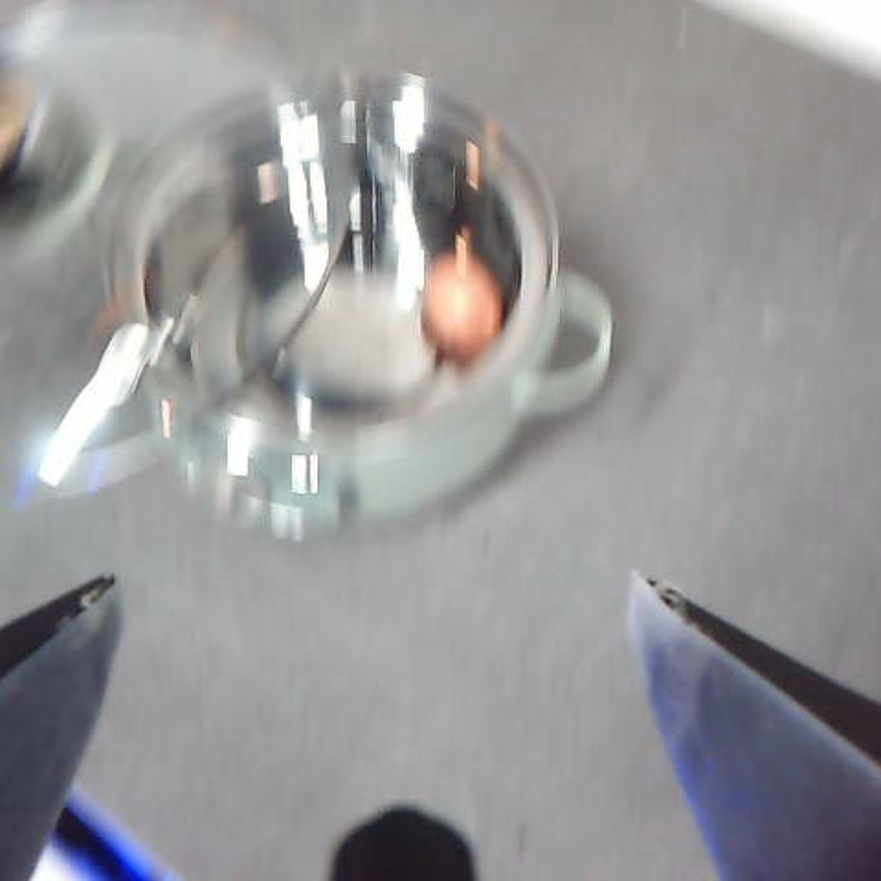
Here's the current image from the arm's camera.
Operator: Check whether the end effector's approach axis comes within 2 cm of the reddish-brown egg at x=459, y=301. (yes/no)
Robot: No
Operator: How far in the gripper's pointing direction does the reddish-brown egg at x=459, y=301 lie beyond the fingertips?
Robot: Around 37.0 cm
